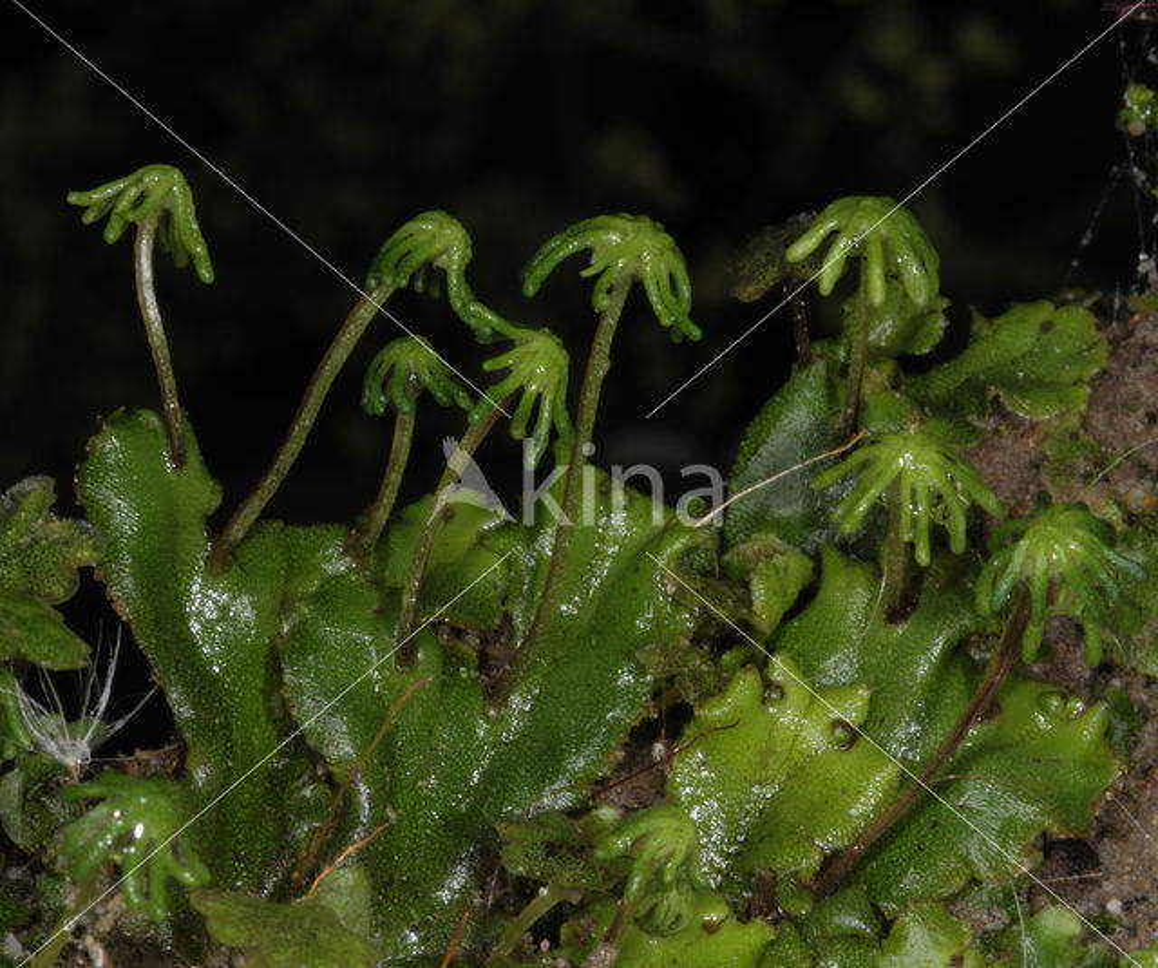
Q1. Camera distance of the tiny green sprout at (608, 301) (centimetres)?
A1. 12.9 cm.

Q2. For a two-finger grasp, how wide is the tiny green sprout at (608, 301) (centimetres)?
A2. 1.1 cm.

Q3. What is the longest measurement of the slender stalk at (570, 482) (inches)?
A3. 1.2 in.

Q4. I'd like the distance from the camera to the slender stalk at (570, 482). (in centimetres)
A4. 13.6 cm.

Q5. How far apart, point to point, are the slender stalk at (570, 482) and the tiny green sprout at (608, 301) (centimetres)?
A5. 1.4 cm.

